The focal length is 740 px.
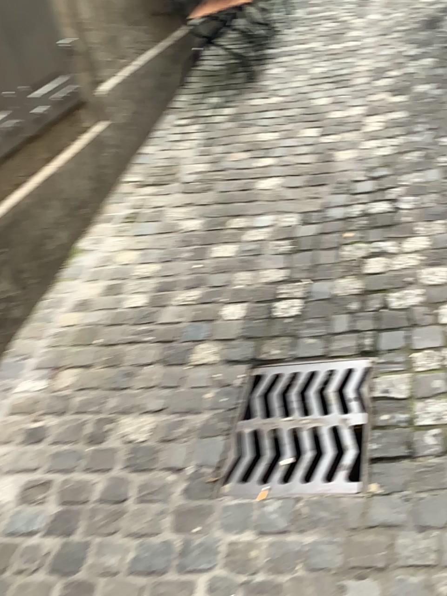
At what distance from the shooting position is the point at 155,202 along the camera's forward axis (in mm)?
3425

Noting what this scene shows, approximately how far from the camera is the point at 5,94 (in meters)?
2.74

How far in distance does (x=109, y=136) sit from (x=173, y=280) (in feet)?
3.48

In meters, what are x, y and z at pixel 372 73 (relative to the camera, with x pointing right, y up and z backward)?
(0.86, 1.30, -4.22)

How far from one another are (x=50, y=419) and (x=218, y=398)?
0.52 meters

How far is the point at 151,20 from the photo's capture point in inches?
171

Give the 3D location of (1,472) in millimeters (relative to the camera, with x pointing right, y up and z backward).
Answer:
(-629, -493, -2159)

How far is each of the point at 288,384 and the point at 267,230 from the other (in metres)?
0.94

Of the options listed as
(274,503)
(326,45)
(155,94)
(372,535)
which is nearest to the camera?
(372,535)

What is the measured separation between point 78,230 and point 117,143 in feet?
2.15

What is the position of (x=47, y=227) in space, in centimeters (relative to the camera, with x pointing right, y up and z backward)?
(-69, 28, -293)

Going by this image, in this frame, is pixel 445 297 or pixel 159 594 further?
pixel 445 297

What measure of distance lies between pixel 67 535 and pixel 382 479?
2.62 ft

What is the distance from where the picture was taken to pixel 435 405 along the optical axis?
6.44ft

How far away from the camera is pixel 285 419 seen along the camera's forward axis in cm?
210

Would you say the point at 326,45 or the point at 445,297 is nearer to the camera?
the point at 445,297

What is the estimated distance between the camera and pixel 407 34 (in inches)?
183

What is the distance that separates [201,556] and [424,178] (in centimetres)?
188

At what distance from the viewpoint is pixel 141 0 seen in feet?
13.9

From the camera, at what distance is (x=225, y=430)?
6.97 feet

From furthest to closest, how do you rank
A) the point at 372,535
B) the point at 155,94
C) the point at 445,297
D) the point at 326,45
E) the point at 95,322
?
the point at 326,45 → the point at 155,94 → the point at 95,322 → the point at 445,297 → the point at 372,535

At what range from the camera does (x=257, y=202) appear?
323 cm
